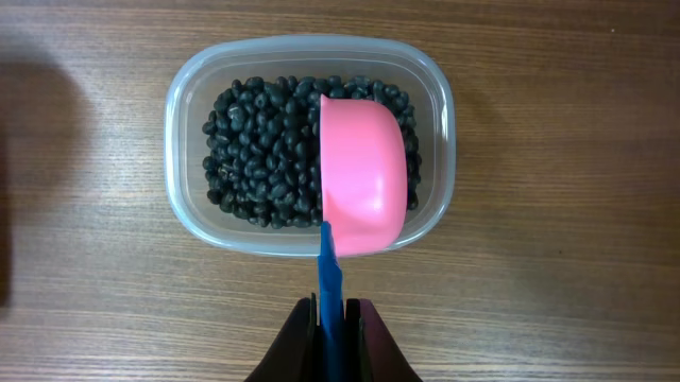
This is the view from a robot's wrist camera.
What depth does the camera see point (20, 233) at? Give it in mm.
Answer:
266 mm from the camera.
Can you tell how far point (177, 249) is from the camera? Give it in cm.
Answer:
Somewhere near 26.4 cm.
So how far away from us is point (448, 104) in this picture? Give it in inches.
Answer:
Depth: 7.3 in.
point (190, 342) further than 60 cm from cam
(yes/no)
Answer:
no
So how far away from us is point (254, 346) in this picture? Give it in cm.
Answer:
Somewhere near 26.4 cm.
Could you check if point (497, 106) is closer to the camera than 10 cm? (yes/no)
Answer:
no
